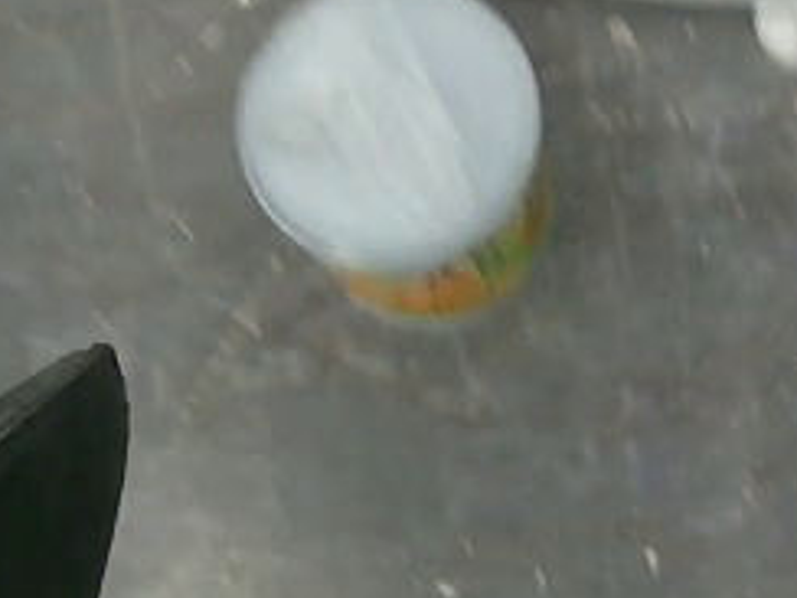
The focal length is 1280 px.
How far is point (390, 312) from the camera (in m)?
0.381
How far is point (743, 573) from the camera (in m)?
0.361
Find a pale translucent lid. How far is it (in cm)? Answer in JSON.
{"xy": [390, 96], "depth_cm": 31.3}
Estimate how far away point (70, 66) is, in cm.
42.0
